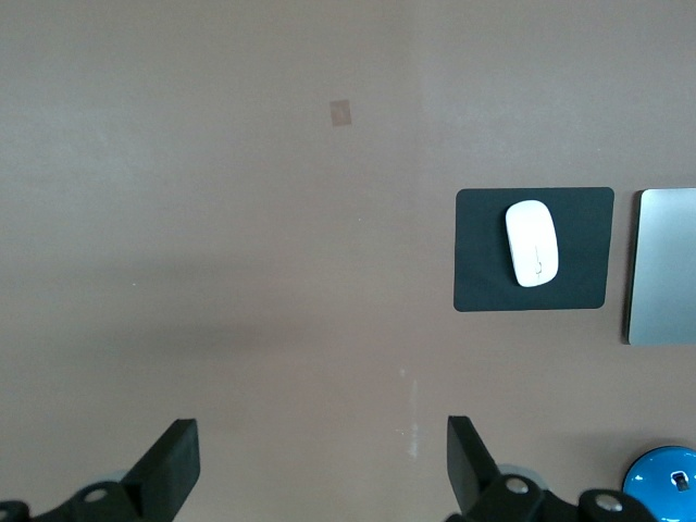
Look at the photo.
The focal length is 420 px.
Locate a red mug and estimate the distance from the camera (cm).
There isn't a red mug in this view.
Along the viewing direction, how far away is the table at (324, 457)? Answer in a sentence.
It's 60.8 cm away.
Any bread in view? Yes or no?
no
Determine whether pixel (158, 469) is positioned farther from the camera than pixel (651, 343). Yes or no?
no
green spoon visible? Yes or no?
no
